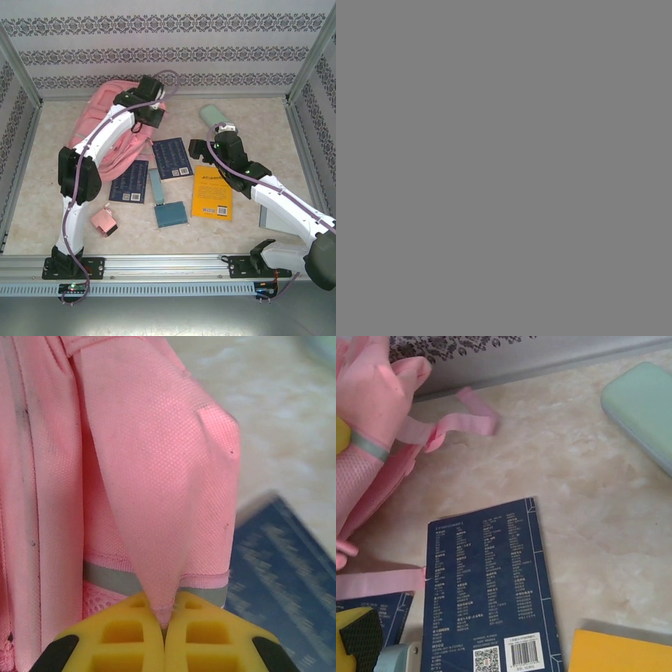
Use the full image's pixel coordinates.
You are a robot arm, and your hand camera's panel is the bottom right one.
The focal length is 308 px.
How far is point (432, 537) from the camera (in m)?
0.357
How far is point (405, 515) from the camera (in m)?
0.412
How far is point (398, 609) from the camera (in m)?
0.335
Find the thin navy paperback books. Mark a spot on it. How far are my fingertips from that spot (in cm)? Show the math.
Where the fingertips would meet: pixel (530, 622), depth ≈ 9.3 cm
Thin navy paperback books: pixel (485, 589), depth ≈ 30.8 cm
Ahead = object depth - fingertip depth = 30.8 - 9.3 = 21.5 cm
Right of the fingertips ≈ -4.3 cm
Down from the fingertips ≈ 4.8 cm
Straight-line distance = √(ahead² + right² + down²) = √(21.5² + (-4.3)² + 4.8²) = 22.4 cm
